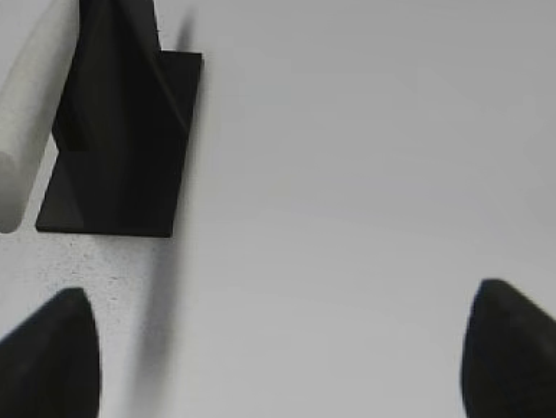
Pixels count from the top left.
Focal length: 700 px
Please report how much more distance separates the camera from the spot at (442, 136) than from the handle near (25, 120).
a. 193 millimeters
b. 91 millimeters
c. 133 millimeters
a
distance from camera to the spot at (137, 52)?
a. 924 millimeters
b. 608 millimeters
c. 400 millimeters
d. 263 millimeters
c
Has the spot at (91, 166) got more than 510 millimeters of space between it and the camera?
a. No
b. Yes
a
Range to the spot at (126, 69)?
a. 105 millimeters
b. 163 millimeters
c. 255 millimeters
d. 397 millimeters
d
